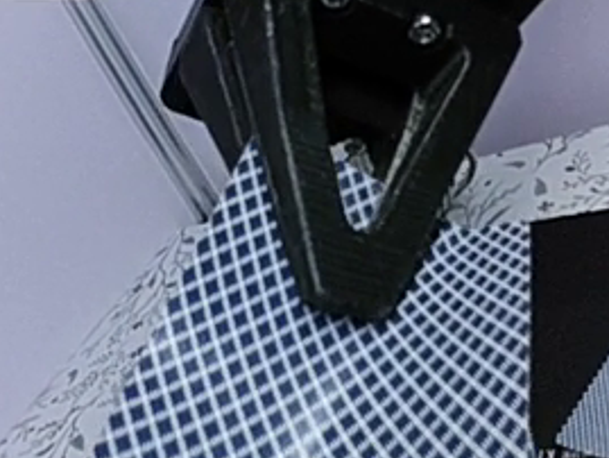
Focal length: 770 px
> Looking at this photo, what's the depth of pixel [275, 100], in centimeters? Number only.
13.5
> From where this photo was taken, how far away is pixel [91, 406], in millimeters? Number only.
727
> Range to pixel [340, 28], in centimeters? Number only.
15.1
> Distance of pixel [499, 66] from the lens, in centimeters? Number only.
15.8
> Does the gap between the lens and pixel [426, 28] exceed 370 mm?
No
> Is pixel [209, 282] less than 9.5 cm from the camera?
No
